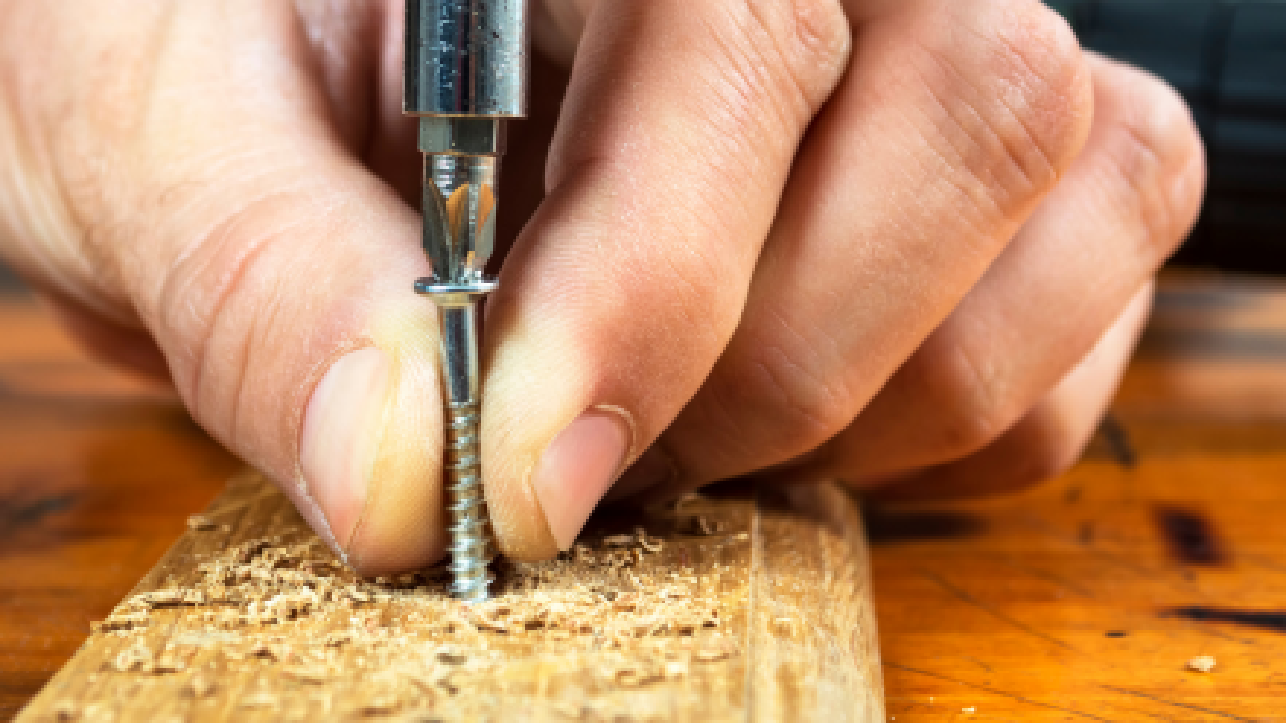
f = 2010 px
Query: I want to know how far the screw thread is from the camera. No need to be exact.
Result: Around 16 cm
